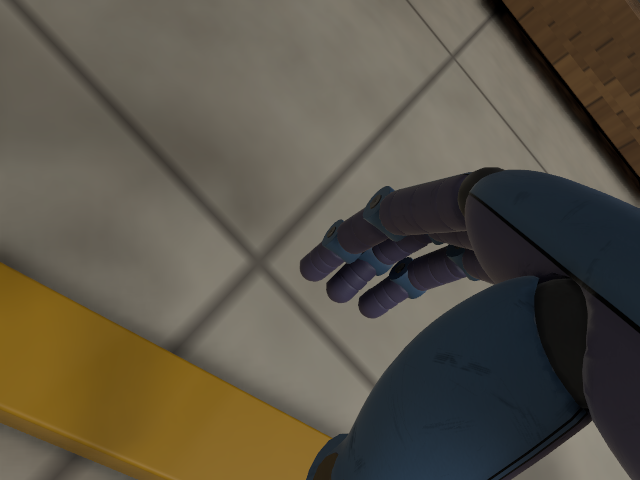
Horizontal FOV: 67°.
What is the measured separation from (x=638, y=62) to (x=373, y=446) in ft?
3.798

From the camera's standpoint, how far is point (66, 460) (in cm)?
19.8

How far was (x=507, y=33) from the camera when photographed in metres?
1.099

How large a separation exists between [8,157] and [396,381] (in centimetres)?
23.5

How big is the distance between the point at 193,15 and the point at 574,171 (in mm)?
781

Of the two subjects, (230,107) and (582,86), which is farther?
(582,86)

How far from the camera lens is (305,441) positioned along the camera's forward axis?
25.0cm

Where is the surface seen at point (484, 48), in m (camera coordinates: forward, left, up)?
(0.912, -0.309, 0.359)

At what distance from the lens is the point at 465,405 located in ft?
0.269

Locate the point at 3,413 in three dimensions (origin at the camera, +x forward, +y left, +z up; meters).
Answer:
(0.180, 0.117, -0.064)

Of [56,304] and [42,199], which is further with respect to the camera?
[42,199]

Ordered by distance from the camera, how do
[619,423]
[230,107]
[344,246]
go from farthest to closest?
[230,107] > [344,246] > [619,423]

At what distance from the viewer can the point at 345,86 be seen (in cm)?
49.7

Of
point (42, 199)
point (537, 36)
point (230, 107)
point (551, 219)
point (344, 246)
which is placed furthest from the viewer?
point (537, 36)

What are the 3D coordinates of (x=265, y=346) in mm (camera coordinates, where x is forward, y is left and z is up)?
(286, 32, -63)

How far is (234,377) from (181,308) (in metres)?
0.047

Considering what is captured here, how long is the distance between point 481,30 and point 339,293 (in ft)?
2.991

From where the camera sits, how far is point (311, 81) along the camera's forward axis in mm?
459

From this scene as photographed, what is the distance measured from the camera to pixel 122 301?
9.61 inches

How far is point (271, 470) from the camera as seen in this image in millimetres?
231

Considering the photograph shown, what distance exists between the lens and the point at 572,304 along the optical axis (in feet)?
0.262

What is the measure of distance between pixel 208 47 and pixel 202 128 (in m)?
0.088

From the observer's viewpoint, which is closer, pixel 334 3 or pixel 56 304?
pixel 56 304
